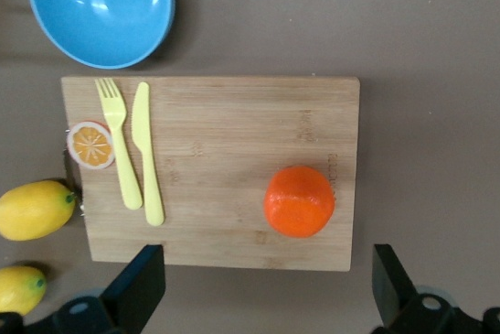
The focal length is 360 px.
Q1. Set the gripper width for the orange at column 300, row 201: how wide is it?
A1. ~70 millimeters

Q2. How far from the orange at column 300, row 201 is the wooden cutting board at column 227, row 132?
A2. ~116 millimeters

